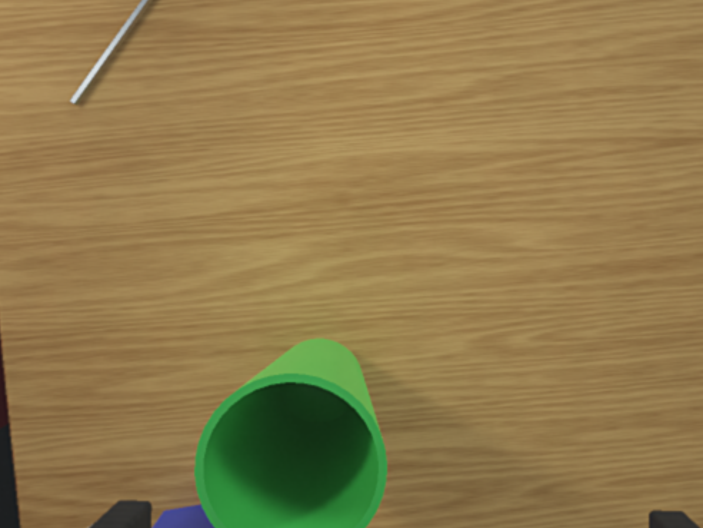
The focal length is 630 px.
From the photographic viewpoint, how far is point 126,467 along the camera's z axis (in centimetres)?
34.2

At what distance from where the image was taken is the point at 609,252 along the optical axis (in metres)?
0.326

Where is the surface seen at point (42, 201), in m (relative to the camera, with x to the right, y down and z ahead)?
(-0.159, -0.033, 0.334)

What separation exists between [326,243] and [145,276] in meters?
0.096

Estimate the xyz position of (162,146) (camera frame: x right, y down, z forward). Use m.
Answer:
(-0.098, -0.061, 0.329)

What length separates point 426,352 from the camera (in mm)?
333

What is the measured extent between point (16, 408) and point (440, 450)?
223 millimetres

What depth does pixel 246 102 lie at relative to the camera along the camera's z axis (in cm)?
32.6

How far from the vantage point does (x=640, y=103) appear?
32.0 centimetres

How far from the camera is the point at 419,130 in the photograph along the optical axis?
324 millimetres

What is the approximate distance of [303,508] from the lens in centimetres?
25.3

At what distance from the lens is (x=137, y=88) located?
1.075ft

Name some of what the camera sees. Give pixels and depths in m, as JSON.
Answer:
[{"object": "cup", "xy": [295, 457], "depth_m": 0.294}]

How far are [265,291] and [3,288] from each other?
5.30 inches
